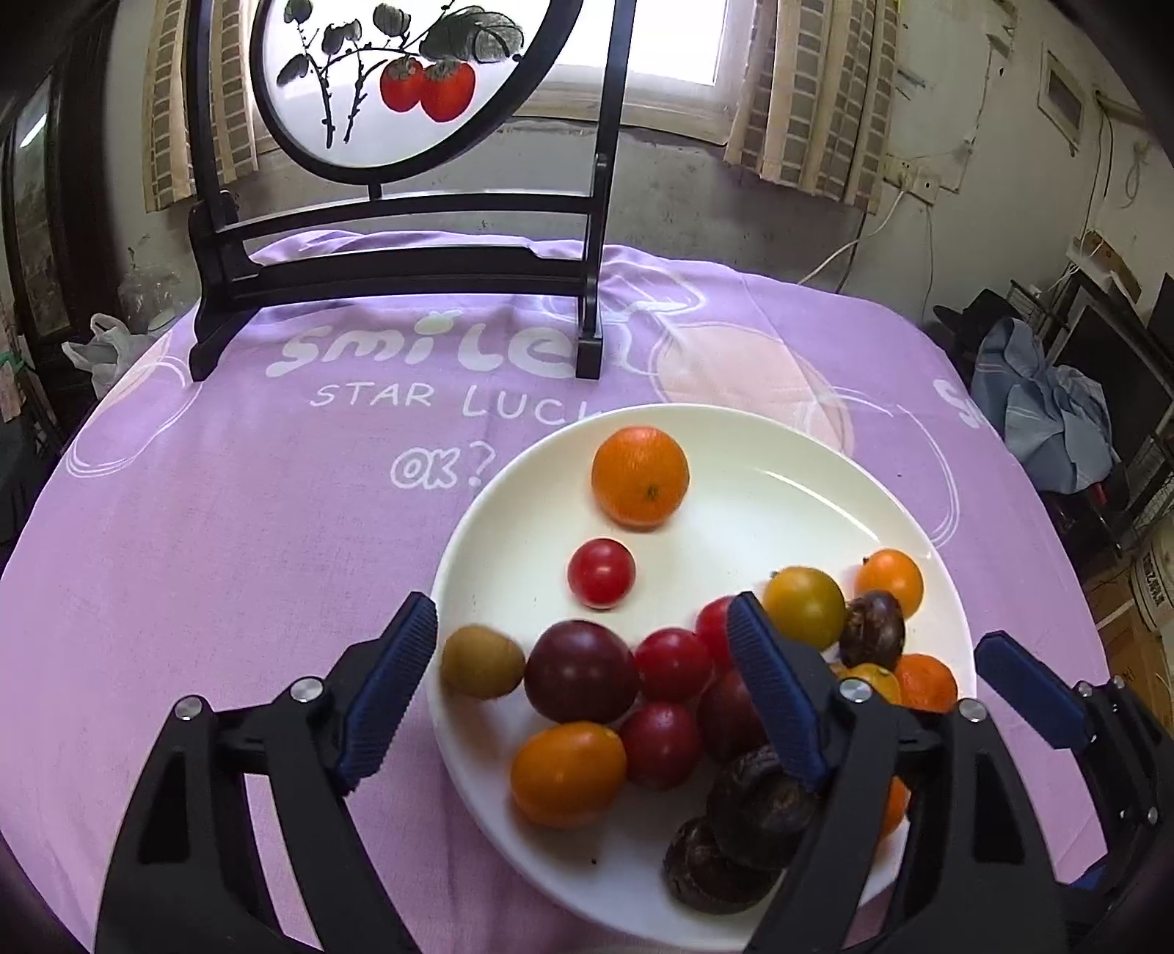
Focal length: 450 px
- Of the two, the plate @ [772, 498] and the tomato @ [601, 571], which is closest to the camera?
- the tomato
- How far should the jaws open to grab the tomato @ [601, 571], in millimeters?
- 29 millimeters
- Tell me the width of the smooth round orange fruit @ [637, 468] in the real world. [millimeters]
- 45 millimeters
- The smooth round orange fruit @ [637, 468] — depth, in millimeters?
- 192 millimeters
